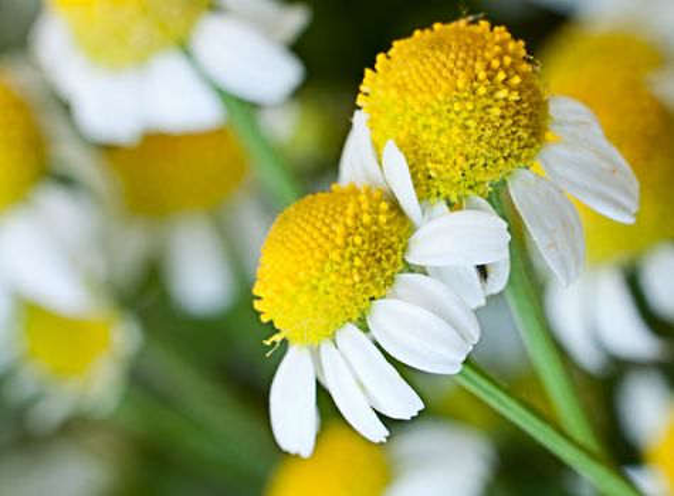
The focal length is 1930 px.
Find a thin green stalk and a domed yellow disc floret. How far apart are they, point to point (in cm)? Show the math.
Thin green stalk: pixel (542, 336), depth ~ 8.3 cm
Domed yellow disc floret: pixel (457, 106), depth ~ 8.1 cm
Gap in the image plane ~ 1.0 cm
Depth gap = 8.3 - 8.1 = 0.2 cm
Straight-line distance = sqrt(gap in the image plane**2 + depth gap**2) = sqrt(1.0**2 + 0.2**2) = 1.0 cm
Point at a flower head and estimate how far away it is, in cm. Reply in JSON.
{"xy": [369, 289], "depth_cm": 8.1}
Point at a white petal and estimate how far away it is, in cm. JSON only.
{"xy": [549, 223], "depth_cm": 8.1}
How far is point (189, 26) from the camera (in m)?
0.11
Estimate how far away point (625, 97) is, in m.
0.10
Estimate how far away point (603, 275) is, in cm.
10.9
